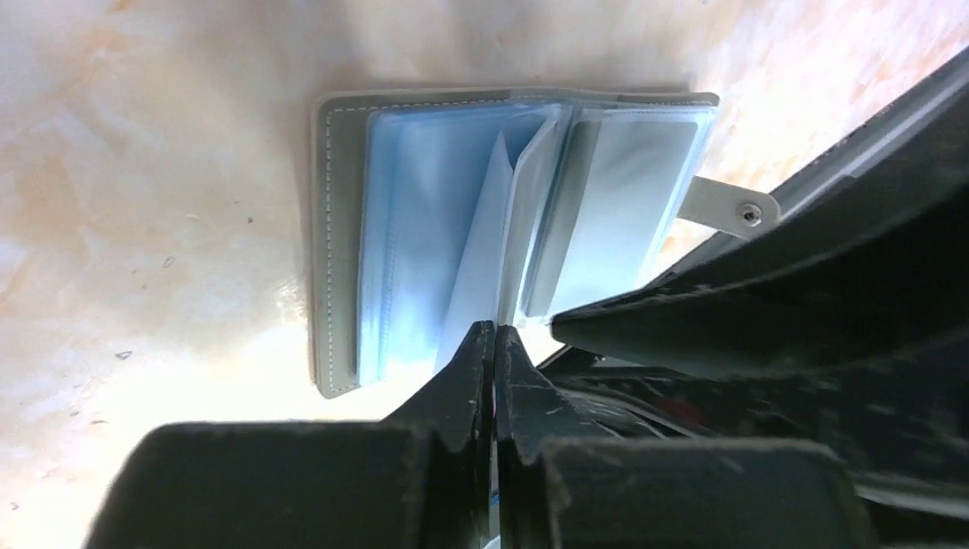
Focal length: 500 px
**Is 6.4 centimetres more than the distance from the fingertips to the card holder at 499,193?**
Yes.

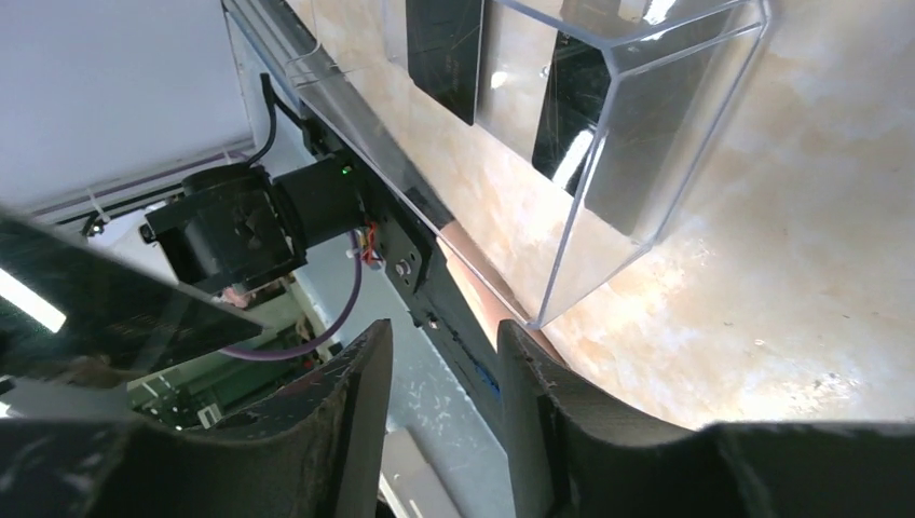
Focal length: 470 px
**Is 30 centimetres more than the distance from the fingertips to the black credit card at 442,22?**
Yes.

